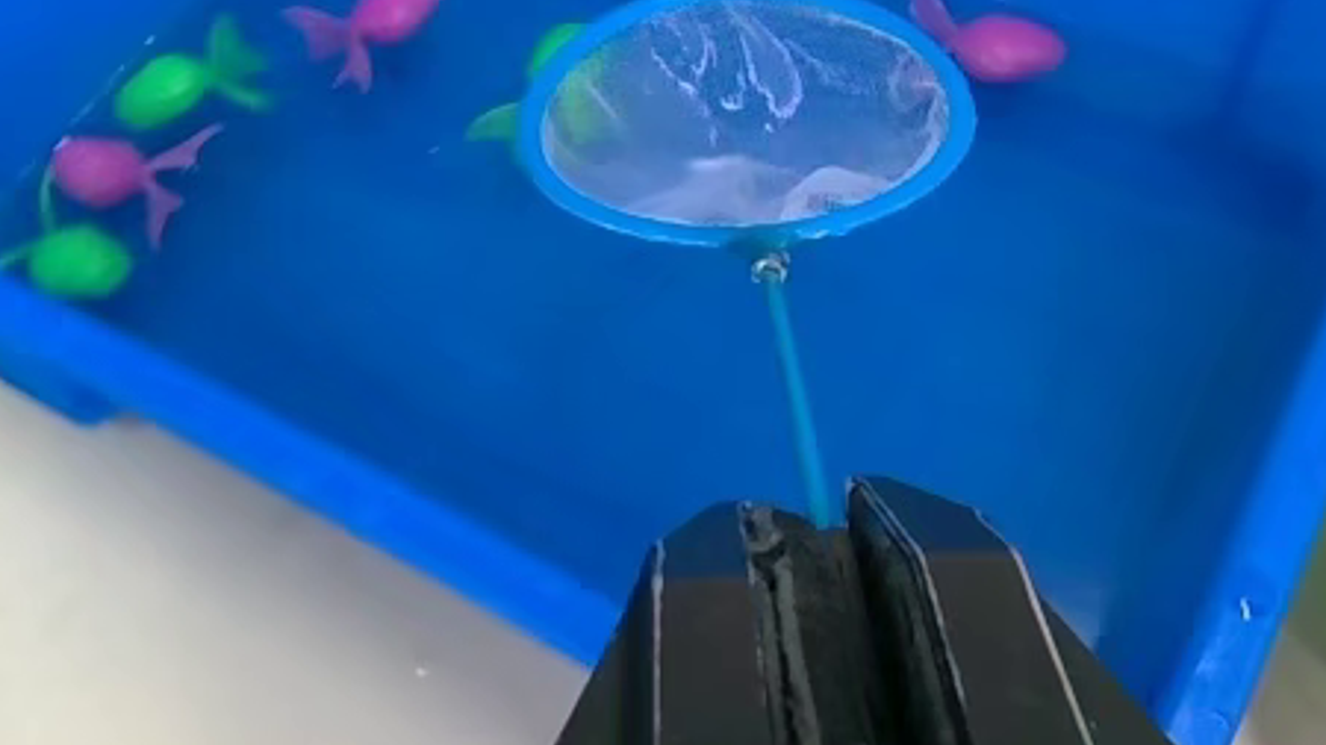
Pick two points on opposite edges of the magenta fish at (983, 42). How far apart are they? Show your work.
Real size ≈ 3.6 cm
Endpoints: (911, 16), (1052, 68)
Size in the image = sqrt((1052 - 911)^2 + (68 - 16)^2) = 150 px
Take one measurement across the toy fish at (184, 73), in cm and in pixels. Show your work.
Real size ≈ 3.5 cm
Endpoints: (126, 82), (263, 61)
Size in the image = sqrt((263 - 126)^2 + (82 - 61)^2) = 139 px
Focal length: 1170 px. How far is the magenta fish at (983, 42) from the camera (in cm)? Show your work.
Distance from the camera = focal length * real size / size in the image = 1170 * 3.6 / 150 = 28.1 cm
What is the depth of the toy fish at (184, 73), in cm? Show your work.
Distance from the camera = focal length * real size / size in the image = 1170 * 3.5 / 139 = 29.5 cm
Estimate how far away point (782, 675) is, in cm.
6.8
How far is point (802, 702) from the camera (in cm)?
6.8
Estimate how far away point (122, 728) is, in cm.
25.4
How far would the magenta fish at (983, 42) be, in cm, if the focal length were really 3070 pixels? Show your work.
Distance from the camera = focal length * real size / size in the image = 3070 * 3.6 / 150 = 73.7 cm
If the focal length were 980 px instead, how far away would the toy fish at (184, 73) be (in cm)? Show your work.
Distance from the camera = focal length * real size / size in the image = 980 * 3.5 / 139 = 24.7 cm
